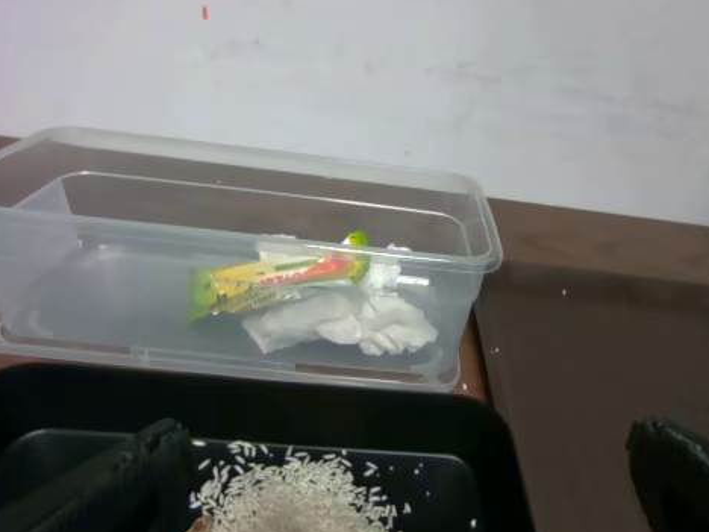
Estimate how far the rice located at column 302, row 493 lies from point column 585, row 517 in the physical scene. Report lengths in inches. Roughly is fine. 6 inches
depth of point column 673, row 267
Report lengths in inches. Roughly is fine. 20 inches
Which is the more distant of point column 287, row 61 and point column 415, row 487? Point column 287, row 61
